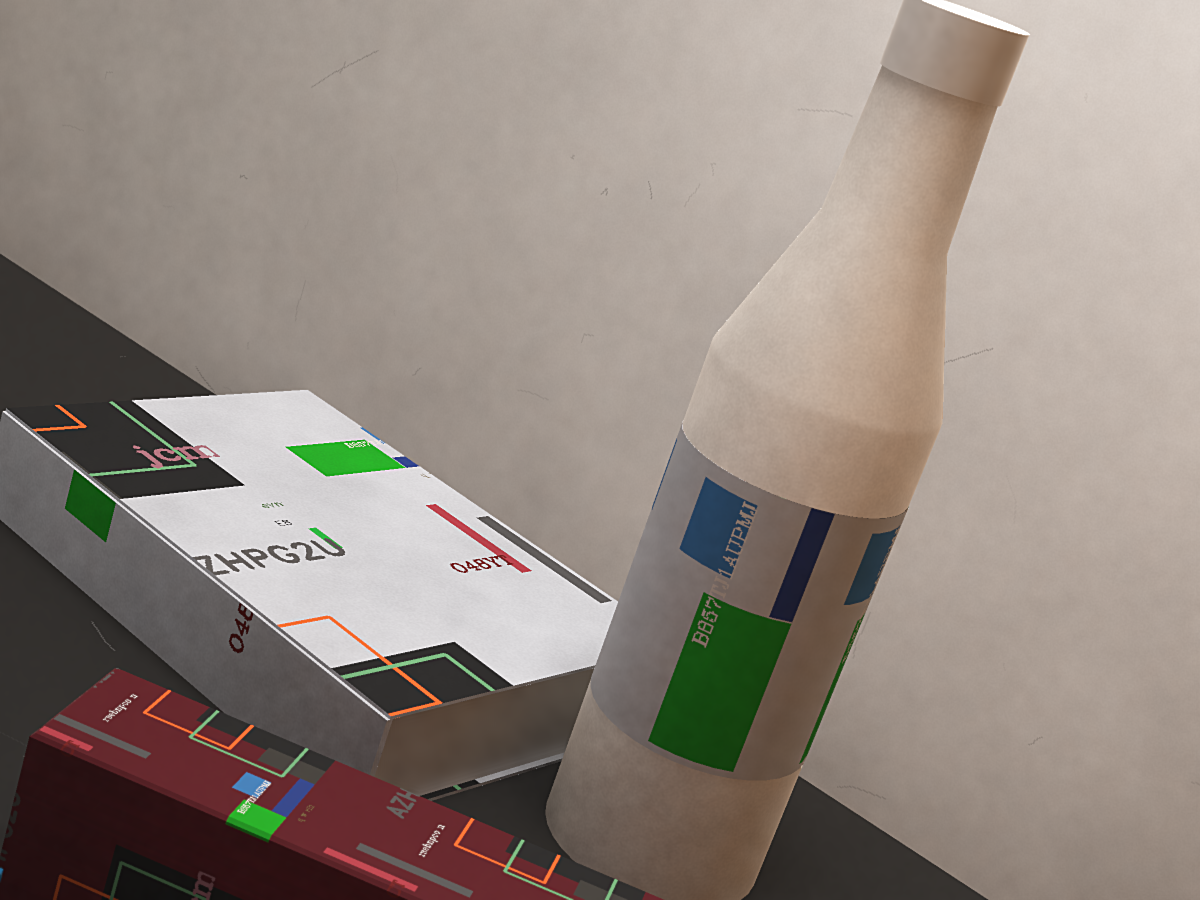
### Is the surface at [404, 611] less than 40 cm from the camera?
No.

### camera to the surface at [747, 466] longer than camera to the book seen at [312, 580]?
No.

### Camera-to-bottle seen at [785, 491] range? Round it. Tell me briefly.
Looks like 44 cm.

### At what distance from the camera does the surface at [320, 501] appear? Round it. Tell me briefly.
Roughly 57 cm from the viewpoint.

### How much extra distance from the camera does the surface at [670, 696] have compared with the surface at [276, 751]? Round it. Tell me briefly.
6 cm behind.

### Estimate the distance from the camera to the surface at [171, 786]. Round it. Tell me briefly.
38 cm, roughly.

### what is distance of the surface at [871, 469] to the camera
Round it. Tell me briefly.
The depth is 44 cm.

